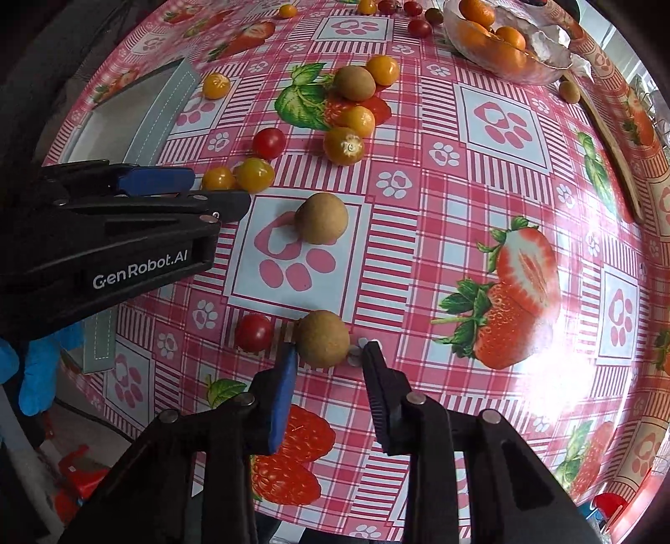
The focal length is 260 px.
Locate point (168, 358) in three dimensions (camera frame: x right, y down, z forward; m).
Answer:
(-0.109, 0.050, 0.146)

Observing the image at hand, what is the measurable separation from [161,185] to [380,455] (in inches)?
7.75

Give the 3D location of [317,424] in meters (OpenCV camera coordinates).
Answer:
(-0.006, 0.076, 0.127)

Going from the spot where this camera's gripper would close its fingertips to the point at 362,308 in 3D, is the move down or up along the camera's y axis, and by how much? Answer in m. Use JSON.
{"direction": "up", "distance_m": 0.025}

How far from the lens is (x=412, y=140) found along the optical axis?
0.442 ft

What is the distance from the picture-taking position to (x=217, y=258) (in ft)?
0.482

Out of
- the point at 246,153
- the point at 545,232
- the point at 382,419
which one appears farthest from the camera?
the point at 246,153

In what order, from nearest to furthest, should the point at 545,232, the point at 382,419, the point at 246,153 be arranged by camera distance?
the point at 382,419
the point at 545,232
the point at 246,153

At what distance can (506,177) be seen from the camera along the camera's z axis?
0.123 metres

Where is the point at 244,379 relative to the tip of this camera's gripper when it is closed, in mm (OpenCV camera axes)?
(-49, 18, 7)

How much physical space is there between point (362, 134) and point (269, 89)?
0.099m

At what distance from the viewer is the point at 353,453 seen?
121 mm

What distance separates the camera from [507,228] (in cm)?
12.1

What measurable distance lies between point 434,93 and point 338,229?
0.442ft

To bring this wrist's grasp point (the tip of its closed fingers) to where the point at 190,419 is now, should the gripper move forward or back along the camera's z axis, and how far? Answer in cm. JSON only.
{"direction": "back", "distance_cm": 6.2}

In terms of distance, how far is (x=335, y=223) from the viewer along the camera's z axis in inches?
4.61

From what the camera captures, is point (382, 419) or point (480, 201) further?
point (480, 201)

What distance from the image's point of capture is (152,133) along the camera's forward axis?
5.84 inches

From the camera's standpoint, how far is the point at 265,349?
135mm

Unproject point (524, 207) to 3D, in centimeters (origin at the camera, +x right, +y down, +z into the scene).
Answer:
(12.0, -4.8, 11.9)

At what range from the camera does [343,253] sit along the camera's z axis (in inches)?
5.30

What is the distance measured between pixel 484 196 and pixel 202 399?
8.40 inches

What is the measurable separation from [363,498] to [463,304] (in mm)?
129

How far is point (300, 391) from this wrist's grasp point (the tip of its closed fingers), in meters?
0.026

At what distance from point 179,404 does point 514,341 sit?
0.213 m

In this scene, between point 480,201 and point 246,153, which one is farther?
point 246,153
